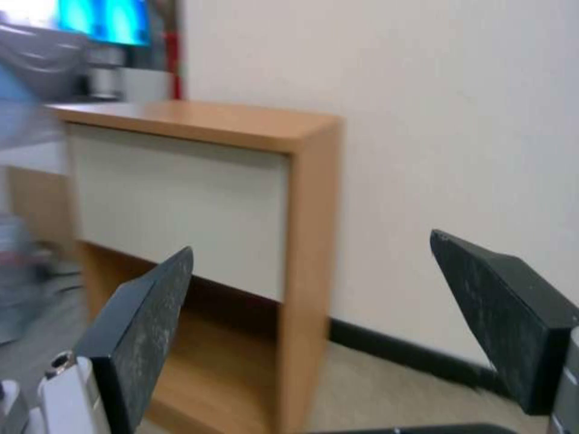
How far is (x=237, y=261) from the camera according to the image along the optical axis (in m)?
0.418

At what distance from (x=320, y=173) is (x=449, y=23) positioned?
0.380 meters

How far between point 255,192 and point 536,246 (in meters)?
0.620

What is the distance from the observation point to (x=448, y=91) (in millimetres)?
609

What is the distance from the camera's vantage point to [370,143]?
26.66 inches

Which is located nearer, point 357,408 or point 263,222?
point 263,222

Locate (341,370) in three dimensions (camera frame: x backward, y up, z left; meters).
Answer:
(-0.719, -0.282, -0.128)

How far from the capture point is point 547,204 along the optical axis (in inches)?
23.37

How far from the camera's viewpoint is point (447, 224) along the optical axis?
2.161 ft

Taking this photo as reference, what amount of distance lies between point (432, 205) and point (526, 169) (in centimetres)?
18.3

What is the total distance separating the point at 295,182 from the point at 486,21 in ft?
1.629

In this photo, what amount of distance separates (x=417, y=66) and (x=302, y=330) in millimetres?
475

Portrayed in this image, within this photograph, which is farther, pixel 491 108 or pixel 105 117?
pixel 491 108

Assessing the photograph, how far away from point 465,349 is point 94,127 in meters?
0.843

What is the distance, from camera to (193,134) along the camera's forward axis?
0.358m

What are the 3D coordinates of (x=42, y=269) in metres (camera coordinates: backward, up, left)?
(-0.823, -0.109, 0.700)

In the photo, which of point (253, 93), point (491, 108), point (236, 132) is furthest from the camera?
point (253, 93)

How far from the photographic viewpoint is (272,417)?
1.725 feet

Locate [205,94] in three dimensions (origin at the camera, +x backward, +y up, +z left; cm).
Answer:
(-78.9, 25.1, 22.6)

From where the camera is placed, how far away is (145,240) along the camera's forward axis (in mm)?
462

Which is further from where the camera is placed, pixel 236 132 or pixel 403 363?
pixel 403 363

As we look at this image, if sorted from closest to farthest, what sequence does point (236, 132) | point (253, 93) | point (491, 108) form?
point (236, 132), point (491, 108), point (253, 93)

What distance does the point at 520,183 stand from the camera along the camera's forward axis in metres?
0.601
